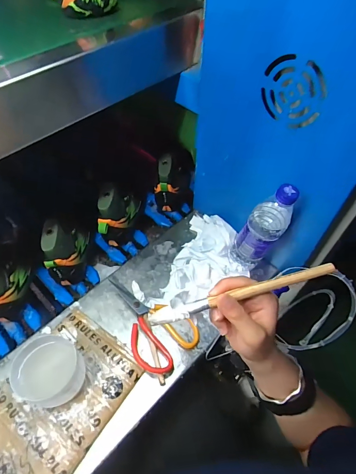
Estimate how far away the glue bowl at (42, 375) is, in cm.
47.7
